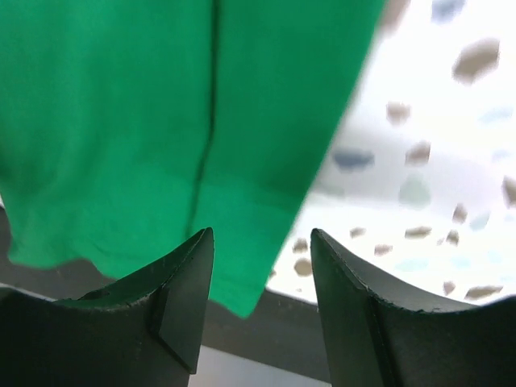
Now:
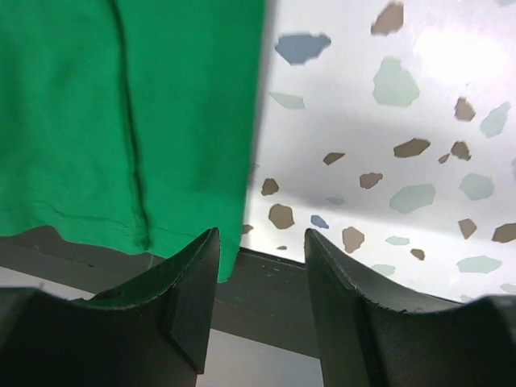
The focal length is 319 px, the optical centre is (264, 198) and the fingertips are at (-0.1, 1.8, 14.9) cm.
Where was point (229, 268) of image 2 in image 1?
[252, 305]
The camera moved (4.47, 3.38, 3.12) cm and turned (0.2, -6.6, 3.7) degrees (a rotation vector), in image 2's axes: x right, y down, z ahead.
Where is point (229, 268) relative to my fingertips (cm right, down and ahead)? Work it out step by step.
Match in image 1: (252, 305)
Lens distortion: small
Without the rotation = (252, 305) rotated by (-0.2, 6.6, -3.7) degrees = (296, 306)
Disparity in x = 296 − 229 = 67 px
Pixels from centre = 296 − 264 = 32 px
Depth = (focal length × move right − pixels from centre × move ahead) ÷ disparity = (319 × 4.47 − 32 × 3.12) ÷ 67 = (1425.93 − 99.84) ÷ 67 = 1326.09 ÷ 67 = 19.8 cm
Right of the camera = (x − centre x) × depth ÷ focal length = (229 − 264) × 19.8 ÷ 319 = -2.2 cm
Down from the camera = (y − centre y) × depth ÷ focal length = (268 − 198) × 19.8 ÷ 319 = 4.3 cm
Offset = (right, down, depth) − fingertips = (-2.2, 4.3, 19.8) − (-0.1, 1.8, 14.9) = (-2.1, 2.5, 4.9) cm
Would closing now pinch that exact spot? no
